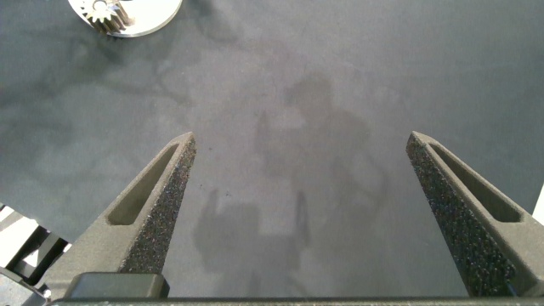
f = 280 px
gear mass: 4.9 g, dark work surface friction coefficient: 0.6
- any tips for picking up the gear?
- Grip gently, avoid damaging the teeth.
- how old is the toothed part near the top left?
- Can't tell its age from a photo.
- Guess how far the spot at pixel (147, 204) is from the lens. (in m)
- It's about 0.084 meters away.
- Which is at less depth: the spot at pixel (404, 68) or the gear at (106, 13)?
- The gear at (106, 13), it seems.
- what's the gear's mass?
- 4.9 g
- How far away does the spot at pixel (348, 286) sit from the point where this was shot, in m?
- 0.327 meters from the camera.
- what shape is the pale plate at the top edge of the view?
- It looks round, like a disc, partly cut off by the frame.
